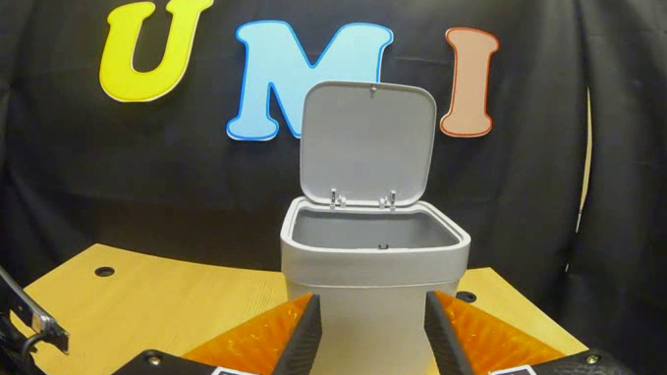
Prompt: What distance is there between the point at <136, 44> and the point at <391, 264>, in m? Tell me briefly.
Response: The distance of the point at <136, 44> from the point at <391, 264> is about 0.780 m.

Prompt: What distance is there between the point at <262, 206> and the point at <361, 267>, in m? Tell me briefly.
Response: The distance of the point at <262, 206> from the point at <361, 267> is about 0.472 m.

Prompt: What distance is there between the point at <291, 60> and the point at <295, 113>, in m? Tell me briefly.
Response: The distance of the point at <291, 60> from the point at <295, 113> is about 0.134 m.

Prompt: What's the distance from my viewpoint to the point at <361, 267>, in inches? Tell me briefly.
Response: The estimated depth of the point at <361, 267> from the camera is 10.8 in.

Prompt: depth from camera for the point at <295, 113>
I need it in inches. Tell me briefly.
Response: In camera coordinates, the point at <295, 113> has a depth of 25.4 in.

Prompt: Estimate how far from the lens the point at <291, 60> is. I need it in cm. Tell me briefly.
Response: The point at <291, 60> sits 61.9 cm from the camera.

